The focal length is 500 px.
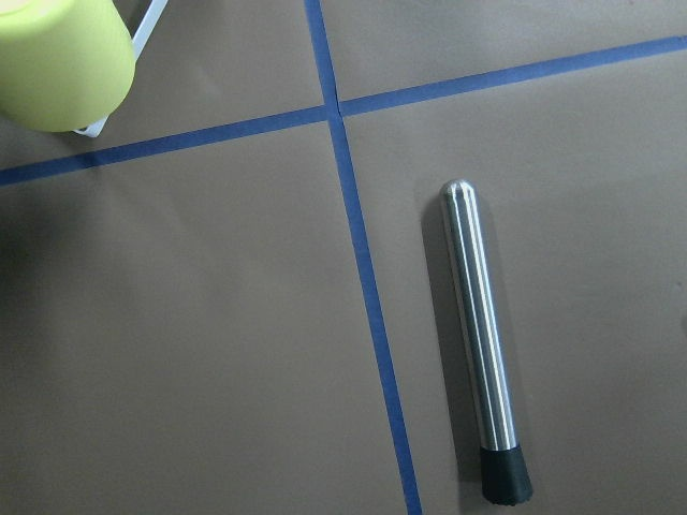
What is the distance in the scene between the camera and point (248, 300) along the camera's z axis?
32.7 centimetres

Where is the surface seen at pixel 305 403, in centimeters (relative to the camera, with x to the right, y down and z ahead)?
(-2.6, 9.5, 33.2)

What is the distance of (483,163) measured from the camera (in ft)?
1.07

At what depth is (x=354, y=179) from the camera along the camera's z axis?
0.33 m

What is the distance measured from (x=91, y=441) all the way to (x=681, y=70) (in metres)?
0.46

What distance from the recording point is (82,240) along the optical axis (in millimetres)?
321

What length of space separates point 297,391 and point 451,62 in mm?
237

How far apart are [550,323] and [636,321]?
0.193 ft

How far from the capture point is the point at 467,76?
1.059ft

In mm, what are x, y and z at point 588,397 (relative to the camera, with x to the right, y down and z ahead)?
(166, 93, 337)

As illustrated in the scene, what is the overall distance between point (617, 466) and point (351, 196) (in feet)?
0.85

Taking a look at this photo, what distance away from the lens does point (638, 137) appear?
328 millimetres

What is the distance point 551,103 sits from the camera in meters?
0.33

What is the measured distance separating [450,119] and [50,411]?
0.32 meters

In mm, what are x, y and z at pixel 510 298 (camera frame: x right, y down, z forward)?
(111, 26, 332)

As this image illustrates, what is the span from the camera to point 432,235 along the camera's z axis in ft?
1.08

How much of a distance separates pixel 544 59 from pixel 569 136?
0.172 feet

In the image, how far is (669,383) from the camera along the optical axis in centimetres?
33.9
